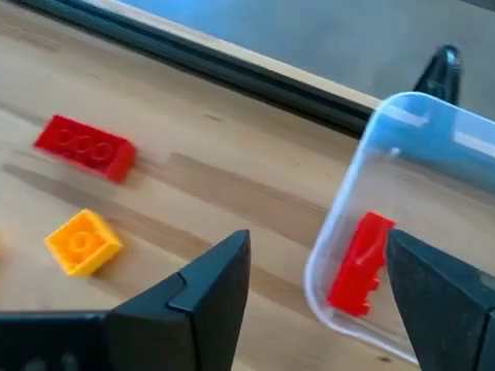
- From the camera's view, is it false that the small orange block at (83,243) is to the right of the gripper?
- yes
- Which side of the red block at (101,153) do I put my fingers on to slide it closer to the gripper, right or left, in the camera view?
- left
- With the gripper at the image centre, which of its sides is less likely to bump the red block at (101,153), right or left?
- right
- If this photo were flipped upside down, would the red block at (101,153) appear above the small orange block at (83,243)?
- no
